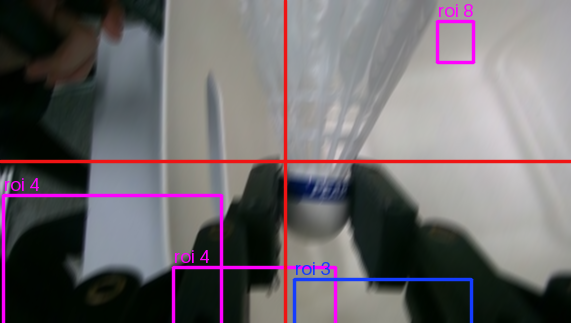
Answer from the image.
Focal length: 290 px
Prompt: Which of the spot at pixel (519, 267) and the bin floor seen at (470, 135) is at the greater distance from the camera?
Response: The bin floor seen at (470, 135) sits farther back.

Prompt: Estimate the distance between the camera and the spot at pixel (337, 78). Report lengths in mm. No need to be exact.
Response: Roughly 78 mm.

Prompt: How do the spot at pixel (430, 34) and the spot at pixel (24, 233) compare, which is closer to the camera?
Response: The spot at pixel (430, 34) is closer.

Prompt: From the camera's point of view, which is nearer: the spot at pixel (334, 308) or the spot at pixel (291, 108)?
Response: The spot at pixel (291, 108), it seems.

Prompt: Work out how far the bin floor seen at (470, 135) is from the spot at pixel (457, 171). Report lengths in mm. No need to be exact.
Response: Roughly 33 mm in a straight line.

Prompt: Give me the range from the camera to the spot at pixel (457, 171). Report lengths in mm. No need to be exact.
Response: Somewhere near 228 mm.

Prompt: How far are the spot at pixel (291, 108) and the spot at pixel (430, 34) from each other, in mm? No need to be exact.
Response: Straight line: 198 mm.

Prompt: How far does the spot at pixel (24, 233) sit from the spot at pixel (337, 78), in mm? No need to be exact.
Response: Somewhere around 572 mm.

